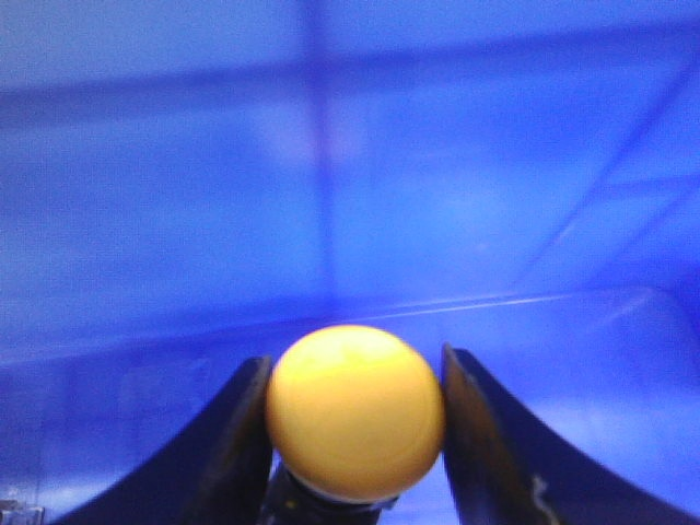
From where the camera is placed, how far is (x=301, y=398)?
100 mm

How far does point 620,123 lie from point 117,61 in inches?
3.66

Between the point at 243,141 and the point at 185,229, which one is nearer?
the point at 243,141

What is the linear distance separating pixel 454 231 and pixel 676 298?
0.101 meters

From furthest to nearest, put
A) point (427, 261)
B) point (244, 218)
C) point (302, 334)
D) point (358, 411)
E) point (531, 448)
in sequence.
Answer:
1. point (302, 334)
2. point (427, 261)
3. point (244, 218)
4. point (358, 411)
5. point (531, 448)

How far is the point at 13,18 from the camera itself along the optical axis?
70 mm

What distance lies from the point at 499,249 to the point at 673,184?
47 mm

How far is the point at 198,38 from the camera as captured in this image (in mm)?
77

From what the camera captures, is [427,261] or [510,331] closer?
[427,261]

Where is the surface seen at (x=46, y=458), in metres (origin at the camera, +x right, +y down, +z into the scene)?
(-0.096, 0.065, 0.168)

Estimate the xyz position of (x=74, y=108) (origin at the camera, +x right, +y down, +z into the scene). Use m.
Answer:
(-0.045, -0.023, 0.087)

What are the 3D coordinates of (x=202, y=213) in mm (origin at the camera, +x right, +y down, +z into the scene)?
(-34, -9, 122)

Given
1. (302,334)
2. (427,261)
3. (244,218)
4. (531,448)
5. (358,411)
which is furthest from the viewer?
(302,334)

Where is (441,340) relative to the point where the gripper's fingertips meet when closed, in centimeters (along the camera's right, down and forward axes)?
(3.0, -0.1, 6.8)

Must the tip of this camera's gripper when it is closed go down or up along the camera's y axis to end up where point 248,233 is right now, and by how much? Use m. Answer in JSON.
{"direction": "up", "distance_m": 0.036}

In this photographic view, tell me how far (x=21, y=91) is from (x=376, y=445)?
3.22 inches

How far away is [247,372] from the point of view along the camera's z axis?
105mm

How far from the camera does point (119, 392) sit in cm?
17.6

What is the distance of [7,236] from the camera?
0.397ft

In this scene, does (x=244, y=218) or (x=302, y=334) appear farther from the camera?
(x=302, y=334)

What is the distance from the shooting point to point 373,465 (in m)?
0.095

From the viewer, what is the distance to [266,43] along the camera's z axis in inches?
3.11

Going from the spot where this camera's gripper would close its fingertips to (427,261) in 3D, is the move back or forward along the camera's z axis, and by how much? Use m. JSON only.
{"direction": "forward", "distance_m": 0.046}

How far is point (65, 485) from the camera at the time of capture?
16.6 centimetres

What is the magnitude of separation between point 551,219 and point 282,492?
0.097 metres

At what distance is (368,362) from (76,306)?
0.104 m

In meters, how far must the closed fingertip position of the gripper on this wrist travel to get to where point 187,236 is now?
0.056
